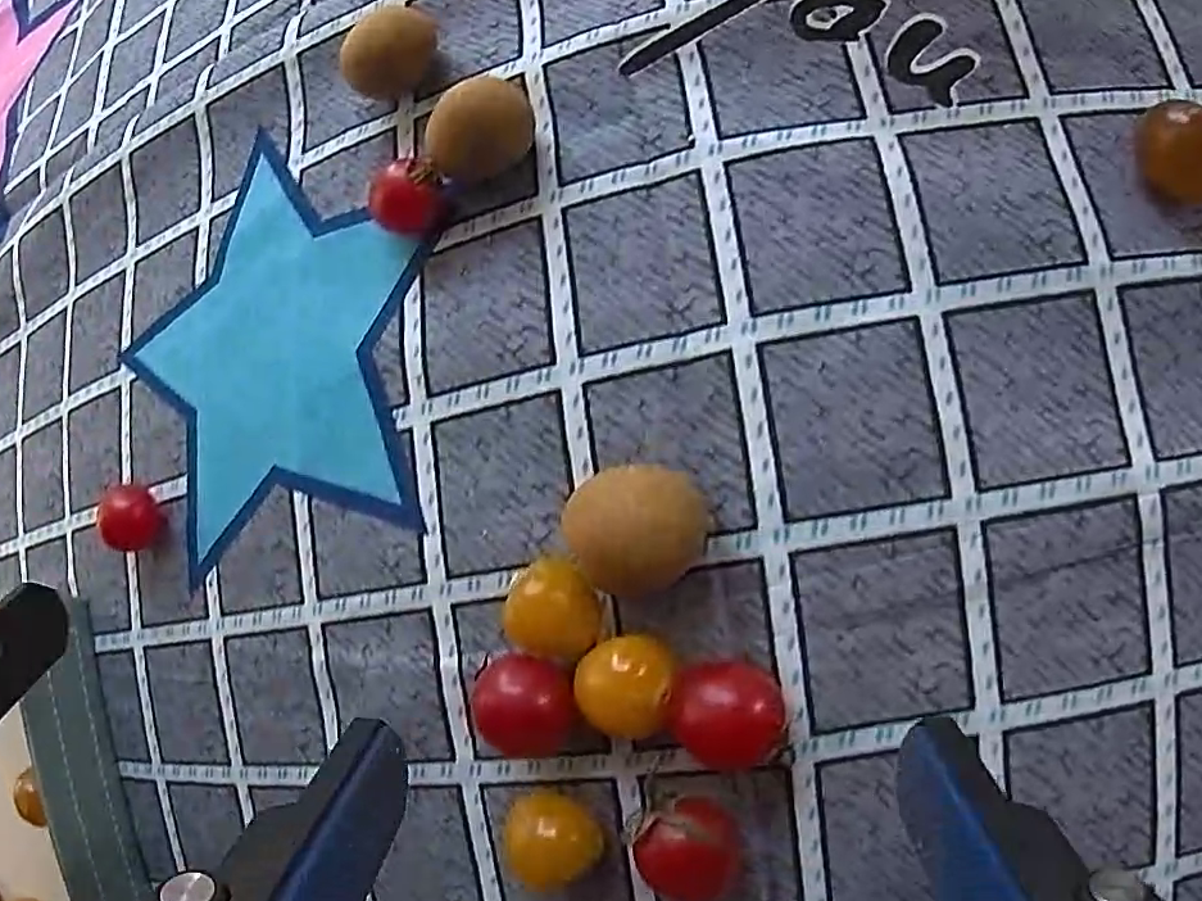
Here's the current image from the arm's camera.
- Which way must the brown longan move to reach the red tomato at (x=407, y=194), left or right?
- Left
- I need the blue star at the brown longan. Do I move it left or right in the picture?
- Right
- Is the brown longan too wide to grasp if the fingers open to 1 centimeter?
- Yes
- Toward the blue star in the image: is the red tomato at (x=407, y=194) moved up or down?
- Down
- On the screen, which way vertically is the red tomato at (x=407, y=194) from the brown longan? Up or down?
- Up
